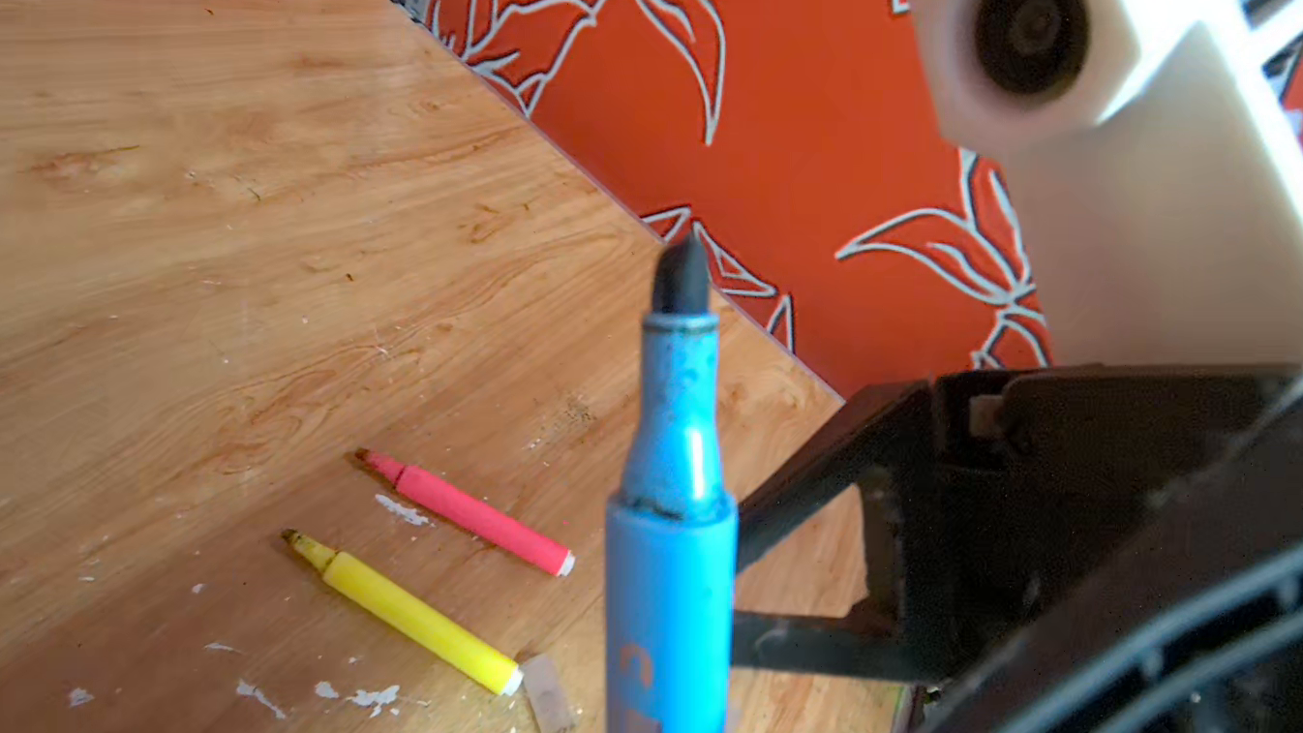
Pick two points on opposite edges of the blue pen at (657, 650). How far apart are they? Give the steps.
True size ~ 1.4 cm
Endpoints: (606, 648), (731, 653)
Apparent size = sqrt((731 - 606)**2 + (653 - 648)**2) = 125 px
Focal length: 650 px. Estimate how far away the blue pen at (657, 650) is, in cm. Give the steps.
Depth = focal length * true size / apparent size = 650 * 1.4 / 125 = 7.3 cm
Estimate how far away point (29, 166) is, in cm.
34.4
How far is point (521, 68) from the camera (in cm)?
68.4
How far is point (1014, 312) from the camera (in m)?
0.58
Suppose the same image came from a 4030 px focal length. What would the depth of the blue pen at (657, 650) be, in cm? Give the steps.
Depth = focal length * true size / apparent size = 4030 * 1.4 / 125 = 45.1 cm
